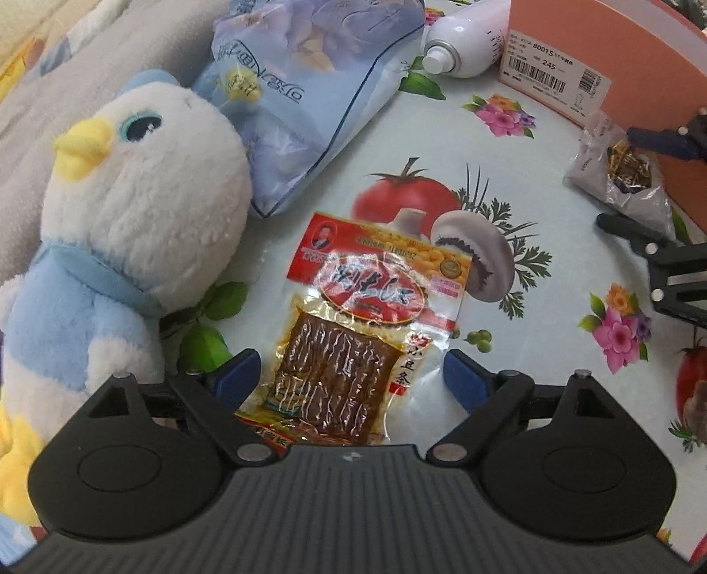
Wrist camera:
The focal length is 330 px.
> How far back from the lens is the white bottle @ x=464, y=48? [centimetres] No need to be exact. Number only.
20
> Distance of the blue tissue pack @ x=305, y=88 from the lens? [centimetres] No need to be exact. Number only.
19
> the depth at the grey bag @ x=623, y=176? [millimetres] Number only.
167
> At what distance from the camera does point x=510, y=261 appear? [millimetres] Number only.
177
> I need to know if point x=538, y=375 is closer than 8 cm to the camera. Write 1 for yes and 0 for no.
0
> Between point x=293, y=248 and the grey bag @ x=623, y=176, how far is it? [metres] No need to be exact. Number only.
0.23
